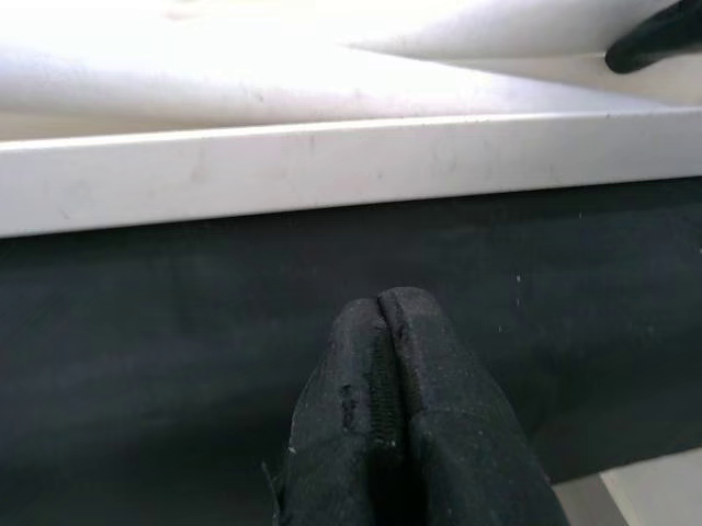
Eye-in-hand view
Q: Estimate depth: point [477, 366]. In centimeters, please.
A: 6.8
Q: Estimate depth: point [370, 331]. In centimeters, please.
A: 6.9
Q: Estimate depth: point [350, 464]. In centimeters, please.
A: 5.1
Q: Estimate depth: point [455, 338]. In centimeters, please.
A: 7.4
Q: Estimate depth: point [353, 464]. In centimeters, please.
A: 5.1
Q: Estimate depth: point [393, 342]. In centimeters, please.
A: 6.8
